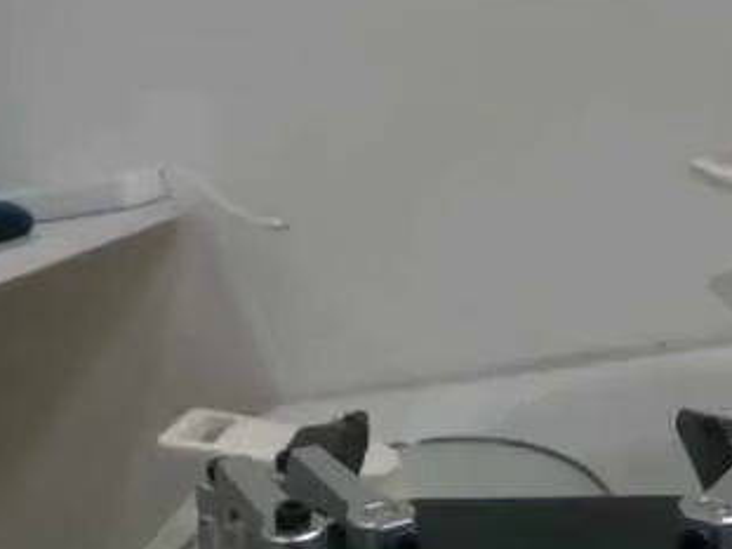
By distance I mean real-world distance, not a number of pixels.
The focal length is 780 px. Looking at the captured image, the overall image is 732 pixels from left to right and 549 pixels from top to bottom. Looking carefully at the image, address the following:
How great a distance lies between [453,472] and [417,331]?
0.197 meters

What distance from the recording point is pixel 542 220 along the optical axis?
680 mm

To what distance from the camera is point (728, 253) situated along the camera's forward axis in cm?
65.1

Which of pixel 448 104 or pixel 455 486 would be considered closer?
pixel 455 486

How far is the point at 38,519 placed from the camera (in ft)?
2.885

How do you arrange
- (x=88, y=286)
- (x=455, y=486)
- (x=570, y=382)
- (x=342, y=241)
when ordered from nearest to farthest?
(x=455, y=486) → (x=570, y=382) → (x=342, y=241) → (x=88, y=286)

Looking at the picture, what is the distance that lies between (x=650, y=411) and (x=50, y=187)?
20.94 inches

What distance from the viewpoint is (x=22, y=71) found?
0.747 meters

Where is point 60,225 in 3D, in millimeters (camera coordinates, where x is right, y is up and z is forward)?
(-230, 39, 631)

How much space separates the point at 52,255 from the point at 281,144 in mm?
234

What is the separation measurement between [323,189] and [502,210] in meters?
0.163

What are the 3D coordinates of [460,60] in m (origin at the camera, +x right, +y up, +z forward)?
(0.082, 0.184, 0.660)

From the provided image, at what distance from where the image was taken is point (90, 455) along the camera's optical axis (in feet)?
2.770

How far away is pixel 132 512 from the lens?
85.4cm

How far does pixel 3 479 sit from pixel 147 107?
42.8 cm

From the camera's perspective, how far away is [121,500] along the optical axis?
85.3cm

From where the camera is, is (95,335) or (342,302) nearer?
(342,302)

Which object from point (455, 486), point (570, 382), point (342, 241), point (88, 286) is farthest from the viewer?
point (88, 286)

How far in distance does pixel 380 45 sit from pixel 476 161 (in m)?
0.130

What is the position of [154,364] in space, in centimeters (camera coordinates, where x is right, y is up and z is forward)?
(-20.3, -8.7, 80.2)

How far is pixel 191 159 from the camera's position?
2.411ft

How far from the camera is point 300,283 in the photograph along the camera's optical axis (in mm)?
746
